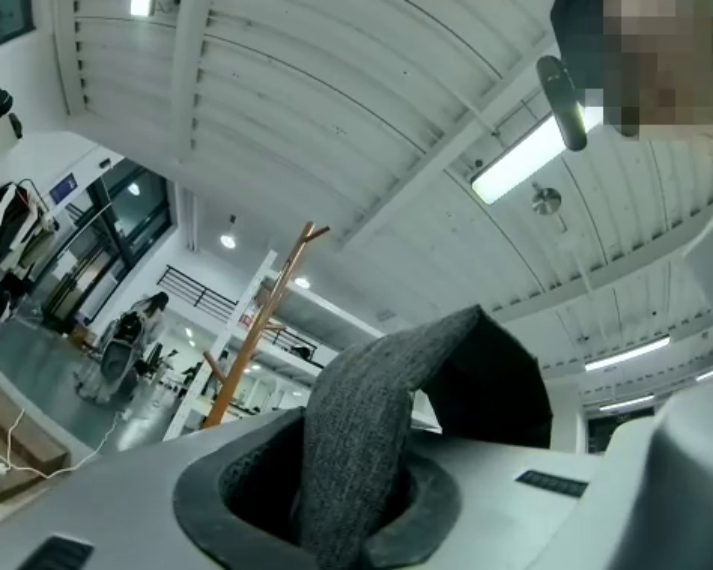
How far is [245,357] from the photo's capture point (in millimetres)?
467

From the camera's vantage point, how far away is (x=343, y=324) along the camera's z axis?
5.092ft

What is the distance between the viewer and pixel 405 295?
8.989ft

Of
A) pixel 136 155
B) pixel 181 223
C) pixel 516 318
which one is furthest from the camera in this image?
pixel 181 223

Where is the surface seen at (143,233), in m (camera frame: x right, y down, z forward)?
(-5.070, -1.378, 3.983)

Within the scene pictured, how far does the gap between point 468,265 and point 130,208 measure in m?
5.90

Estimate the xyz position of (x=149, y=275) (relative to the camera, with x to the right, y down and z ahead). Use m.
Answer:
(-5.618, -0.348, 4.652)

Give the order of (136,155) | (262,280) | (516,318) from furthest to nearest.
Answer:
(516,318) → (136,155) → (262,280)

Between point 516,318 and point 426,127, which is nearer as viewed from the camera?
point 426,127

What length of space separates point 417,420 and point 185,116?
2980mm

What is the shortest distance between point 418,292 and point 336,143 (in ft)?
6.08

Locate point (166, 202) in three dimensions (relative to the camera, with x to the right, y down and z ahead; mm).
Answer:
(-4666, -2230, 4327)

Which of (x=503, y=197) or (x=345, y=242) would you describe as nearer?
(x=503, y=197)

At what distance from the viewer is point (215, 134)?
5.074ft

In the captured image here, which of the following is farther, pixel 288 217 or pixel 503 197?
pixel 288 217

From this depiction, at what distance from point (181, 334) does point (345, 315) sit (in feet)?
19.84

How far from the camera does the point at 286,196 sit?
2021 mm

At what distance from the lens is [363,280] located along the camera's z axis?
2498 mm

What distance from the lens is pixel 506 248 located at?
195.0 cm

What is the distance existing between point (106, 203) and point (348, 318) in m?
4.62

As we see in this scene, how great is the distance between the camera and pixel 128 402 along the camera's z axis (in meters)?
1.79

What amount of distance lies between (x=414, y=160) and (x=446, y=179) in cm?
27.8

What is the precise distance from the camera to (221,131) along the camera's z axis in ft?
5.00
